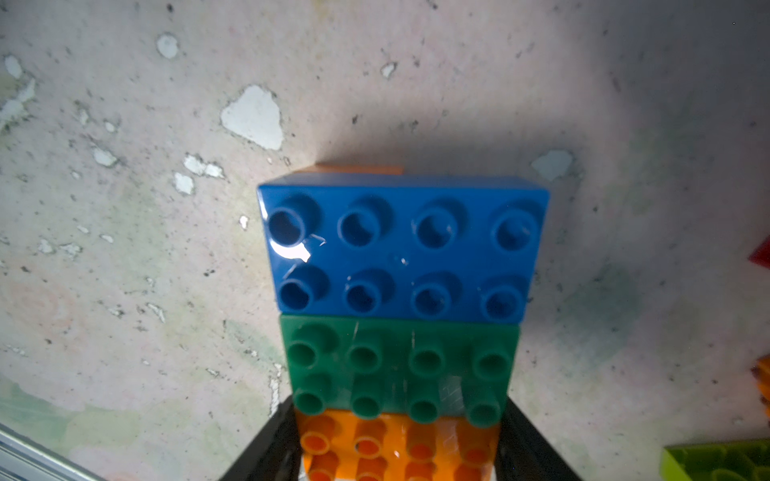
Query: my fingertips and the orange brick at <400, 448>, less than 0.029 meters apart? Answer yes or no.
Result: Yes
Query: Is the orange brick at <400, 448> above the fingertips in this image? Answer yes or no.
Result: No.
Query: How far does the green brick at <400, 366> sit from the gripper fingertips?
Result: Around 2.9 centimeters to the green brick at <400, 366>.
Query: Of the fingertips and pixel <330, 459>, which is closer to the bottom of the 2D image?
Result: Pixel <330, 459> is nearer the bottom of the 2D image than the fingertips.
